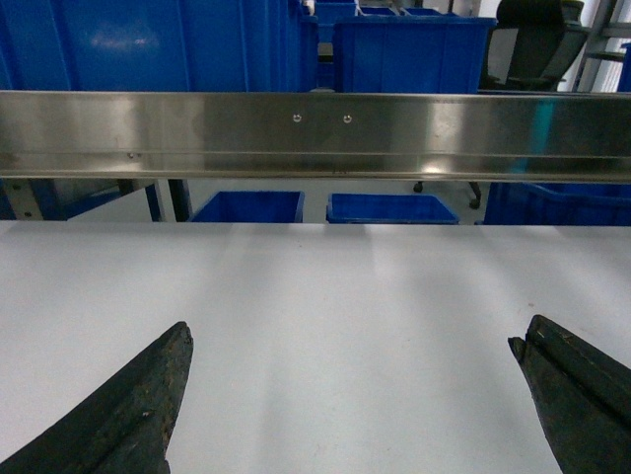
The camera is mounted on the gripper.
Locate the bare white table and estimate the distance from the camera (millimetres).
(325, 295), 433 mm

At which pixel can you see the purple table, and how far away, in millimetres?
No purple table visible.

